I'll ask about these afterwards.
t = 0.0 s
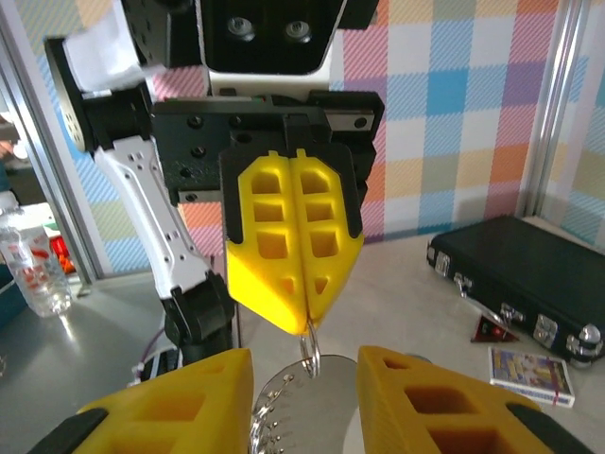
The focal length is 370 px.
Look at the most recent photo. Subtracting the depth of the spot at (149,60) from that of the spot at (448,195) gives 0.612m.
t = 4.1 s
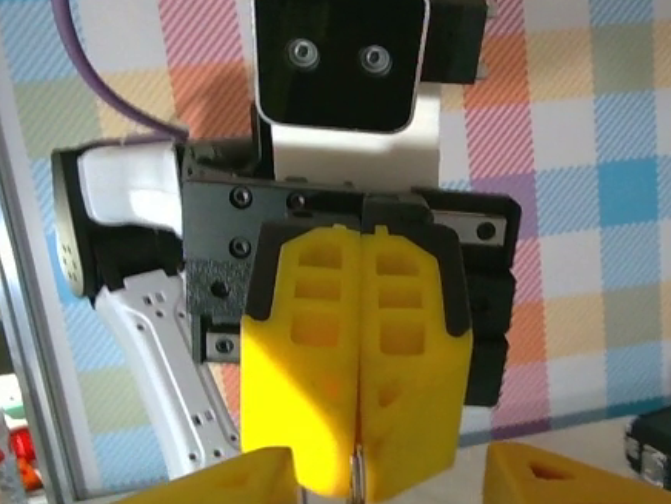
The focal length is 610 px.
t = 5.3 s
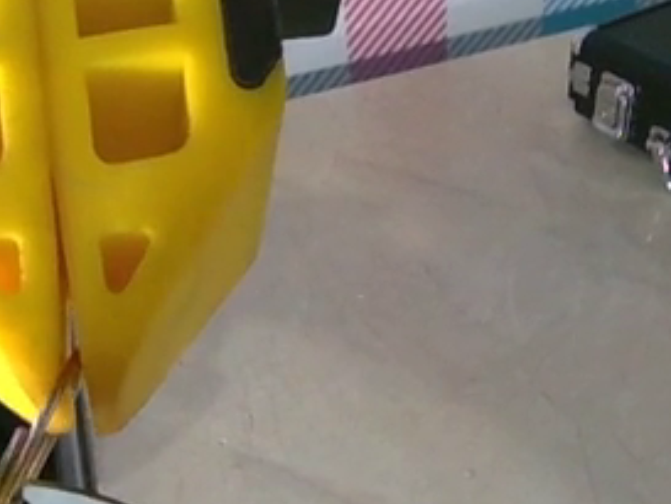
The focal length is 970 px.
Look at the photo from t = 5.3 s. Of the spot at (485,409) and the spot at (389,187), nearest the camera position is the spot at (485,409).
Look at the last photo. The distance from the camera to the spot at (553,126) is 0.697m.
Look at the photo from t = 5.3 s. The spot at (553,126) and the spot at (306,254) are 0.210m apart.
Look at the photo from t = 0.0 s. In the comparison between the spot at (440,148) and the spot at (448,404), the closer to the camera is the spot at (448,404).
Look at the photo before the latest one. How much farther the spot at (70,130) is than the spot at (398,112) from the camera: 0.565m.
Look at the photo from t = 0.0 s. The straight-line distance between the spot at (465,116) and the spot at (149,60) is 0.715m.
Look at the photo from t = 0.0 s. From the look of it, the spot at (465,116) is 0.791m from the camera.
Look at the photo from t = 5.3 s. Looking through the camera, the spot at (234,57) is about 0.095m away.
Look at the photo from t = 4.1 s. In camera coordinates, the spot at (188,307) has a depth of 0.189m.
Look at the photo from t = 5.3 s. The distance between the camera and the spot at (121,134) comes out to 0.097m.
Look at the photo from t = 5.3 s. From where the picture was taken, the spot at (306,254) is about 0.609m away.
